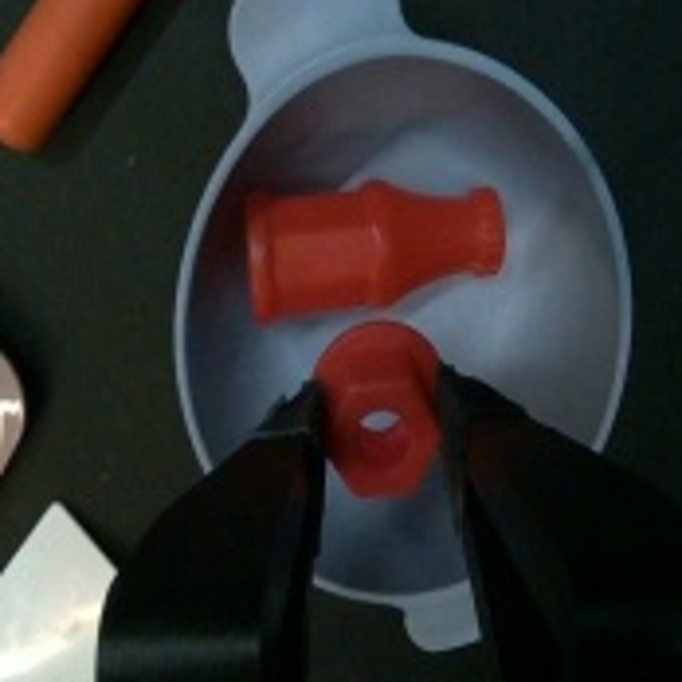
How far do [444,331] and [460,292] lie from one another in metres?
0.011

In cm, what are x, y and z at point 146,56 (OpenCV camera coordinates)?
(-6.0, -6.6, 18.9)

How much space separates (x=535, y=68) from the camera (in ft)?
0.632

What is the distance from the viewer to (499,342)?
0.203 meters

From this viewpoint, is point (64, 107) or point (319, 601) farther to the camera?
point (319, 601)

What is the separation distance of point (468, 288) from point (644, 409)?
8.3cm

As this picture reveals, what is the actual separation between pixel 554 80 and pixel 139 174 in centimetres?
13.5

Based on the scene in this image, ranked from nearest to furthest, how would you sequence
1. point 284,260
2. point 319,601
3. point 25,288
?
point 284,260 → point 25,288 → point 319,601

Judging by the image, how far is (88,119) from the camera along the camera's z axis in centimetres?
19.4

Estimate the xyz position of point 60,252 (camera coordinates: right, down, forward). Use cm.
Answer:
(-9.3, -2.2, 20.6)

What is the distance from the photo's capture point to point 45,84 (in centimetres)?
17.3

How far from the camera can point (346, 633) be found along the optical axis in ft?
0.838

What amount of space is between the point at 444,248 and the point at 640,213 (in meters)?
0.077

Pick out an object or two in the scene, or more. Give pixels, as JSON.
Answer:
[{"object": "grey-blue two-handled bowl", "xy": [546, 186]}, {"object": "red nut", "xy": [378, 413]}]

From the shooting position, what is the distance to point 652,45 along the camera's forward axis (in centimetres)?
19.1

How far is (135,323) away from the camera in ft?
0.702

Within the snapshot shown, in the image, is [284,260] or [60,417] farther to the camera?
[60,417]

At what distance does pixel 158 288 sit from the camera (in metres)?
0.211
